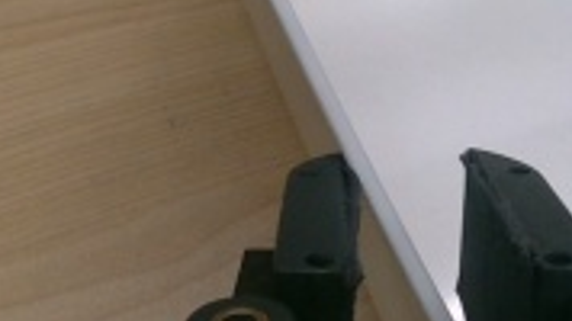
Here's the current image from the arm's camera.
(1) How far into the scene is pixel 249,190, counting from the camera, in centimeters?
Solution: 20.5 centimeters.
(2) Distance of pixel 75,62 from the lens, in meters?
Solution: 0.233 meters.
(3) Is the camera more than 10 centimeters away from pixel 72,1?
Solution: Yes.
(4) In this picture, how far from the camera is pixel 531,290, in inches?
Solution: 2.9 inches.
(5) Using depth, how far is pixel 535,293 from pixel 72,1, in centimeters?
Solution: 21.2 centimeters.
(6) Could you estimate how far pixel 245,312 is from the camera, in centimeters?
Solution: 7.2 centimeters.
